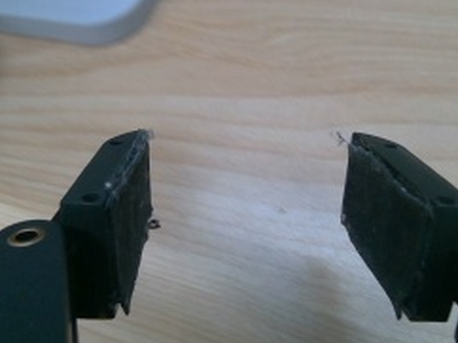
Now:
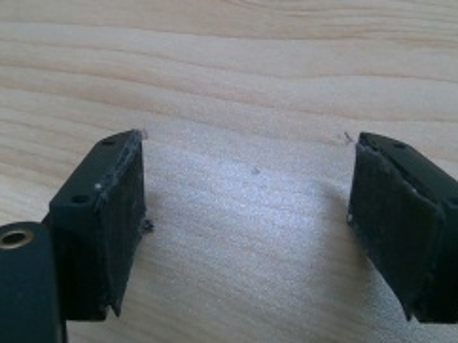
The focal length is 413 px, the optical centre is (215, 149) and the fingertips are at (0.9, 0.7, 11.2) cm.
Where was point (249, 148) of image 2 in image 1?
[275, 191]
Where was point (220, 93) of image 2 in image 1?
[248, 146]
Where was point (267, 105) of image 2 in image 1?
[289, 154]
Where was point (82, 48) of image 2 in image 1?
[132, 114]
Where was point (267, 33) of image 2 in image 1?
[286, 91]
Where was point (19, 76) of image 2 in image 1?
[84, 140]
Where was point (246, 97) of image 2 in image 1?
[271, 148]
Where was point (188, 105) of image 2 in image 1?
[222, 158]
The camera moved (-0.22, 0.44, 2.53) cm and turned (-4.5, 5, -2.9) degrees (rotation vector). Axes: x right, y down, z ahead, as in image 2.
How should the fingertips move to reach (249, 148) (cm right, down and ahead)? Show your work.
Same point in image 1: (275, 191)
Lens distortion: small
Corrected for the turn = (275, 191) rotated by (4.5, -5, 2.9) degrees = (237, 160)
Disparity in x = 237 - 249 = -12 px
Pixels from centre = 237 - 215 = 22 px
Depth = (focal length * move right - pixels from centre * move ahead) / disparity = (413 * (-0.22) - 22 * 2.53) / (-12) = (-90.86 - 55.66) / (-12) = -146.52 / (-12) = 12.2 cm
Right of the camera = (x - centre x) * depth / focal length = (249 - 215) * 12.2 / 413 = 1.0 cm
Down from the camera = (y - centre y) * depth / focal length = (148 - 149) * 12.2 / 413 = 0.0 cm
From the fingertips = (right, down, depth) - fingertips = (1.0, 0.0, 12.2) - (0.9, 0.7, 11.2) = (0.1, -0.7, 1.0) cm
Is that point where the fingertips would close? maybe
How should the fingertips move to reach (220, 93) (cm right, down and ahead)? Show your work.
Same point in image 1: (248, 146)
Lens distortion: small
Corrected for the turn = (248, 146) rotated by (4.5, -5, 2.9) degrees = (213, 114)
Disparity in y = 114 - 93 = 21 px
Pixels from centre = 114 - 149 = -35 px
Depth = (focal length * move down - pixels from centre * move ahead) / disparity = (413 * 0.44 - (-35) * 2.53) / 21 = (181.72 - (-88.55)) / 21 = 270.27 / 21 = 12.9 cm
Right of the camera = (x - centre x) * depth / focal length = (220 - 215) * 12.9 / 413 = 0.2 cm
Down from the camera = (y - centre y) * depth / focal length = (93 - 149) * 12.9 / 413 = -1.7 cm
From the fingertips = (right, down, depth) - fingertips = (0.2, -1.7, 12.9) - (0.9, 0.7, 11.2) = (-0.7, -2.4, 1.7) cm
Is that point where the fingertips would close? no
